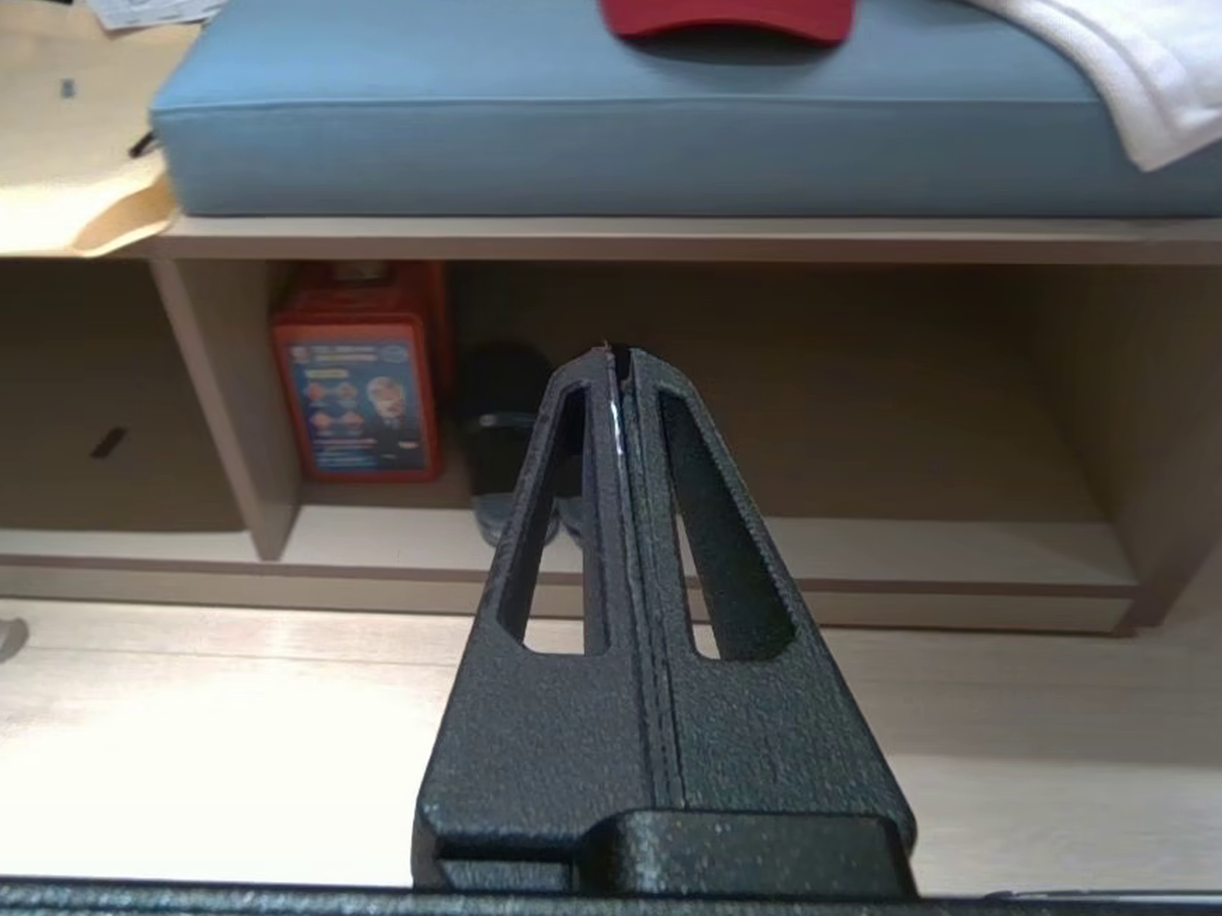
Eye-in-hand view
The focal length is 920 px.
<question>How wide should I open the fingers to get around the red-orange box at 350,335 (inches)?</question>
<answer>5.4 inches</answer>
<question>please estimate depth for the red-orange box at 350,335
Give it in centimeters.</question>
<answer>81.3 centimeters</answer>
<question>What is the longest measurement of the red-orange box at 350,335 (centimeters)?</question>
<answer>19.9 centimeters</answer>
